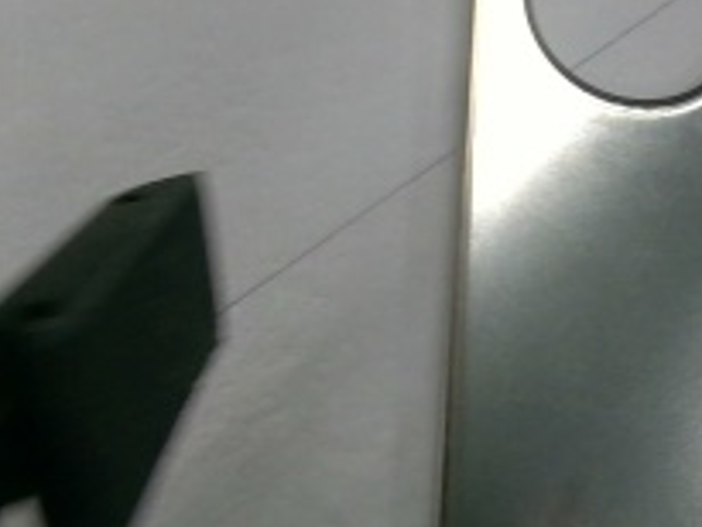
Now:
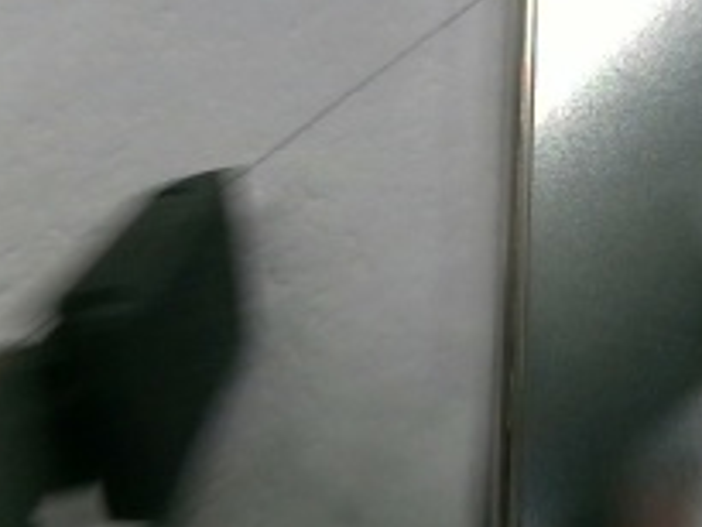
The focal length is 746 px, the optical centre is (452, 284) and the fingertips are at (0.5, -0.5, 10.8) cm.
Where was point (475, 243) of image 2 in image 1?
[428, 331]
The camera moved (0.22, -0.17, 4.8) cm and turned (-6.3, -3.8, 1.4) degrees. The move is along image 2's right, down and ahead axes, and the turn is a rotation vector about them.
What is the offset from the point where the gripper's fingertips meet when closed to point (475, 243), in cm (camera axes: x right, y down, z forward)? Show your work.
Same point in image 1: (428, 331)
Lens distortion: small
Corrected for the turn = (428, 331) rotated by (6.3, 3.8, -1.4) degrees = (478, 249)
Shift in y = 249 - 243 = 6 px, too small to triangulate
Estimated depth ≈ 10.5 cm
Right of the camera = (x - centre x) · depth / focal length = (475 - 452) · 10.5 / 746 = 0.3 cm
Down from the camera = (y - centre y) · depth / focal length = (243 - 284) · 10.5 / 746 = -0.6 cm
Offset = (right, down, depth) - fingertips = (0.3, -0.6, 10.5) - (0.5, -0.5, 10.8) = (-0.2, -0.1, -0.3) cm
Is that point where the fingertips would close? yes
